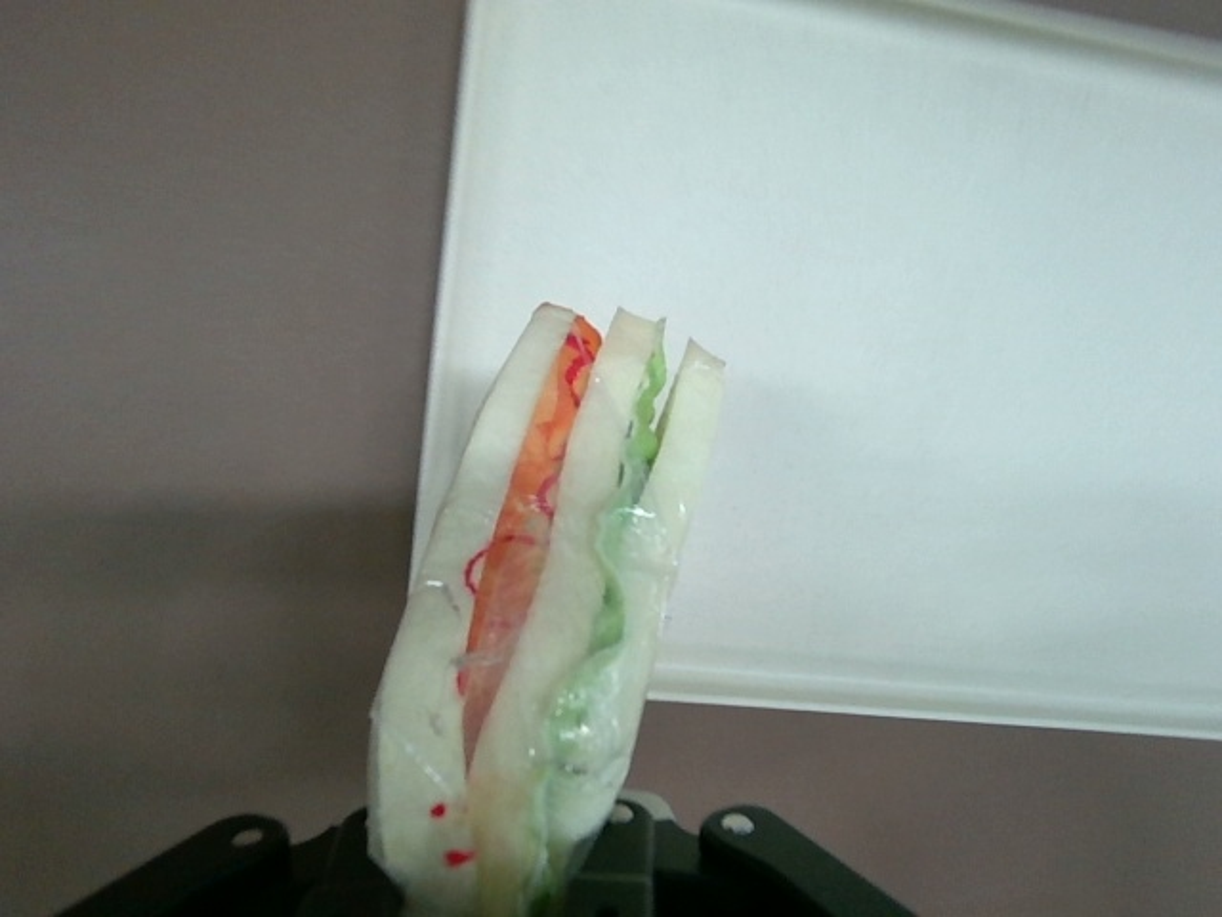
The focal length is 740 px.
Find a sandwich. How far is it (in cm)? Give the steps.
Pixel: (516, 679)
Edge pixels: (413, 584), (655, 647)
Apparent size = sqrt((655 - 413)^2 + (647 - 584)^2) = 250 px
Actual size ≈ 4.4 cm
Distance from the camera = focal length * actual size / apparent size = 740 * 4.4 / 250 = 13.0 cm
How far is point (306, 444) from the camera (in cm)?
26.7
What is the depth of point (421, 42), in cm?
26.2
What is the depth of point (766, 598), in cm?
29.0
